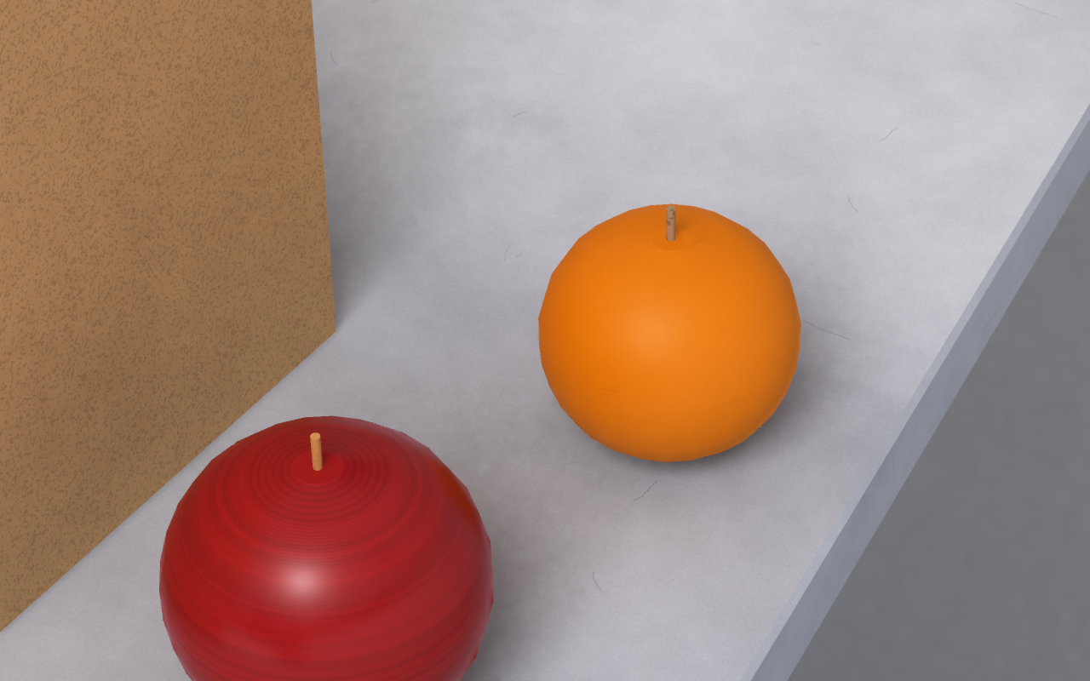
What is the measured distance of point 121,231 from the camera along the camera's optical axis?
818mm

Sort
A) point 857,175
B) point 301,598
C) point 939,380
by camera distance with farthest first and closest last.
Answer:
point 857,175, point 939,380, point 301,598

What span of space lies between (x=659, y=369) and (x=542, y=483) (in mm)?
59

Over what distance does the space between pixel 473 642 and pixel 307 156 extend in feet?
0.55

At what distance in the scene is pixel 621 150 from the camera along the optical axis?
997 mm

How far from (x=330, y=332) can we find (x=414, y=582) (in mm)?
179

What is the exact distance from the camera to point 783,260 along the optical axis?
3.130 feet

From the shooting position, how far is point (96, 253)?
81.2 cm

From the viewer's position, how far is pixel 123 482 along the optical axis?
33.95 inches

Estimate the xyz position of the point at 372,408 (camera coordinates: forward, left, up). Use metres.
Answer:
(0.905, 0.049, -0.019)

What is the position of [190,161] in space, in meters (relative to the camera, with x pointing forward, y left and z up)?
(0.834, 0.094, 0.047)

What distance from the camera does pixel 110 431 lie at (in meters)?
0.85

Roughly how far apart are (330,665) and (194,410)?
14.2cm

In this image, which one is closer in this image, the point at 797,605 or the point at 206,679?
the point at 206,679

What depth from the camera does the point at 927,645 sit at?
2136mm

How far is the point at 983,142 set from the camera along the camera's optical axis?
997 mm

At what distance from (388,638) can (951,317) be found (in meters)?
0.25

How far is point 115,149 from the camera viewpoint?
0.80 m

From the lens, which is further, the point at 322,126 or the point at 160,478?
the point at 322,126

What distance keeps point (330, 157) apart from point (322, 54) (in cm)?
5.7

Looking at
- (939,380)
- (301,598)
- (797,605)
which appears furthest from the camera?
(939,380)

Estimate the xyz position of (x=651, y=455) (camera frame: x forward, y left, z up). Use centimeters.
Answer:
(86.5, -2.9, -3.2)

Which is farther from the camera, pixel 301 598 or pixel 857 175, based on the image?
pixel 857 175
